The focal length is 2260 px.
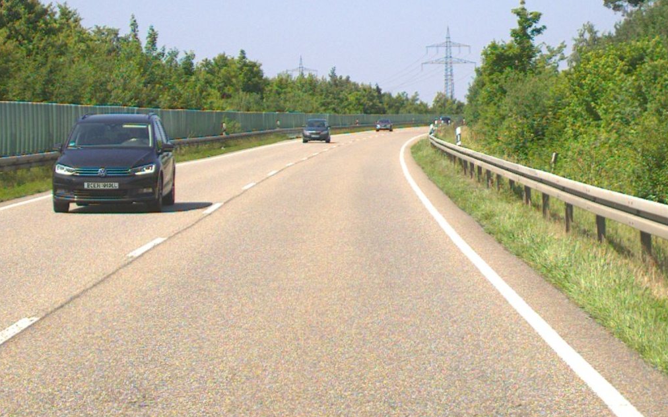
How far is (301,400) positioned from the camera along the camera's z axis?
12.2 m

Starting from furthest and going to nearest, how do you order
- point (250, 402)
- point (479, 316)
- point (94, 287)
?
point (94, 287) → point (479, 316) → point (250, 402)

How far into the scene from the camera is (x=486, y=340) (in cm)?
1561

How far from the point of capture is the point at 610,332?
636 inches

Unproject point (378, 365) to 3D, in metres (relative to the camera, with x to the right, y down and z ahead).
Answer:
(0.28, 0.96, 13.96)

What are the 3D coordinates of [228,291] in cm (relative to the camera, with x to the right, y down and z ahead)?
(-92, 72, 1974)

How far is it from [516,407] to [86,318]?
5917 mm

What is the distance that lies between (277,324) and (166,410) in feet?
16.0

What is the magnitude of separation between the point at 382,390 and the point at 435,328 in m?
3.84

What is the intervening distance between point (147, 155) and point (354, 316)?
22.0 metres

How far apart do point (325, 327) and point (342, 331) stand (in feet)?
1.38

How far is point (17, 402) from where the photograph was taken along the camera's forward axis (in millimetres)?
12044

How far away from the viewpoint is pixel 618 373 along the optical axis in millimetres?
13542

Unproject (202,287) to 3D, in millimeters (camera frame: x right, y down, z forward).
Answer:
(-1181, 706, 20382)

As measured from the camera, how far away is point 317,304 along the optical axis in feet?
61.2

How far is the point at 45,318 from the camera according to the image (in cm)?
1710

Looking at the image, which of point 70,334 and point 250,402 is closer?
point 250,402

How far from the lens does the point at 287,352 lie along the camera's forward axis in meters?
14.7

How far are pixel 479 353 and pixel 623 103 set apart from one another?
39560 mm

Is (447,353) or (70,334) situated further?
(70,334)

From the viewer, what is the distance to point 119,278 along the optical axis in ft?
70.7

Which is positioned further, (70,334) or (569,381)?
(70,334)

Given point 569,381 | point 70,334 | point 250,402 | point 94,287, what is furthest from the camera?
point 94,287
